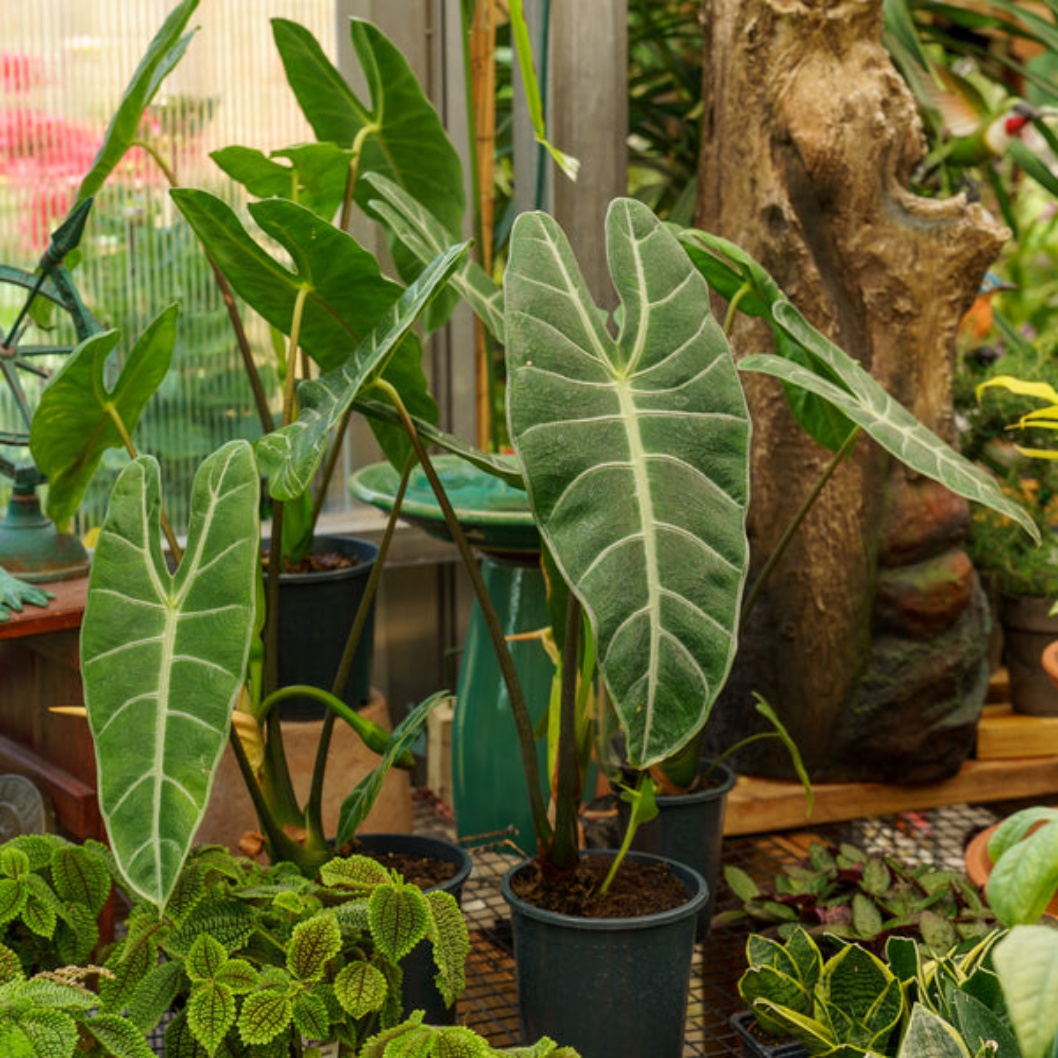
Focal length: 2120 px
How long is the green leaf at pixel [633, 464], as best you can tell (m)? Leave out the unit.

0.36

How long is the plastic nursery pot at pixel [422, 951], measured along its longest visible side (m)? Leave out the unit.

0.15

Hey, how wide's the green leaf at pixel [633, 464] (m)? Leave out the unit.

0.15

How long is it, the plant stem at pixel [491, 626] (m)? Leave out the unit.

0.39

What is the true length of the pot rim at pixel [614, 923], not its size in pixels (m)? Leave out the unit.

0.16

